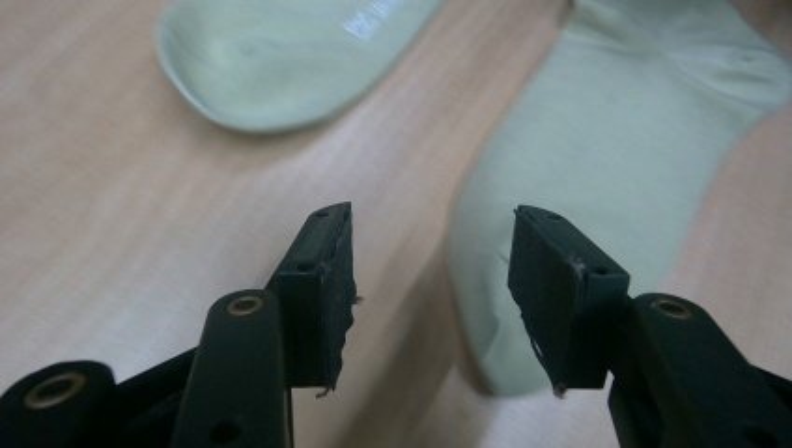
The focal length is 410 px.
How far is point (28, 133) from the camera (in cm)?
13.7
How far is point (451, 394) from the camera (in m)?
0.12
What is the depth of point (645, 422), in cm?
6.2
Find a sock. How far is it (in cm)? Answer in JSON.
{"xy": [662, 79], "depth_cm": 16.6}
